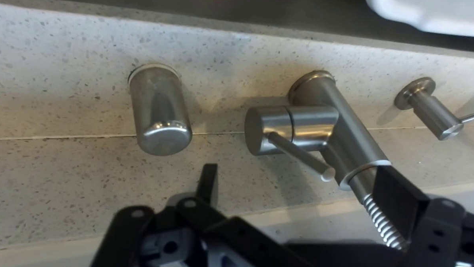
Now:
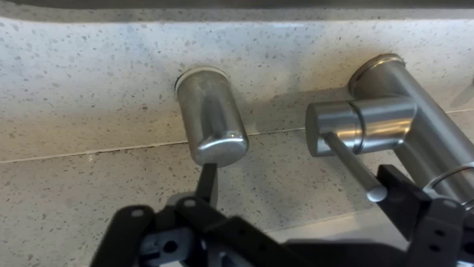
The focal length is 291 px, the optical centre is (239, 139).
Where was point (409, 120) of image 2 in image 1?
[331, 126]
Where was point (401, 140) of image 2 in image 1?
[324, 142]
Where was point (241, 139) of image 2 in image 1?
[185, 129]
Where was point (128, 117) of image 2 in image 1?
[80, 106]
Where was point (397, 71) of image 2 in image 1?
[327, 85]
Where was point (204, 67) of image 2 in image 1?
[157, 64]
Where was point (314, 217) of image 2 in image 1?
[250, 209]
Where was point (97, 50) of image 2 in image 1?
[54, 37]
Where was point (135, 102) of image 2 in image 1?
[88, 91]
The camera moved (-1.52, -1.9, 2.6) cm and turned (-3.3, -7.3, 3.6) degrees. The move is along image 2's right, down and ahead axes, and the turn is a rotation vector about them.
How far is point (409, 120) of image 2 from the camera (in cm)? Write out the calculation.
Match in image 1: (331, 126)
Lens distortion: small
Corrected for the turn = (331, 126) rotated by (3.3, 7.3, -3.6) degrees = (373, 101)
Disparity in x = 373 - 409 = -36 px
Pixels from centre = 373 - 239 = 134 px
Depth = (focal length × move right - pixels from centre × move ahead) / disparity = (291 × (-1.52) - 134 × 2.6) / (-36) = (-442.32 - 348.4) / (-36) = -790.72 / (-36) = 22.0 cm
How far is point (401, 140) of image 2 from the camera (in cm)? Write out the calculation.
Match in image 1: (324, 142)
Lens distortion: small
Corrected for the turn = (324, 142) rotated by (3.3, 7.3, -3.6) degrees = (366, 118)
Disparity in x = 366 - 401 = -35 px
Pixels from centre = 366 - 239 = 127 px
Depth = (focal length × move right - pixels from centre × move ahead) / disparity = (291 × (-1.52) - 127 × 2.6) / (-35) = (-442.32 - 330.2) / (-35) = -772.52 / (-35) = 22.1 cm
